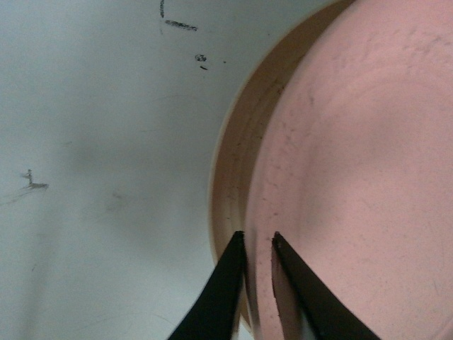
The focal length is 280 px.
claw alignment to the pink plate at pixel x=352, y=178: 4.9 cm to the right, then 0.3 cm up
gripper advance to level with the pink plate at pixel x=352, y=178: 3.3 cm
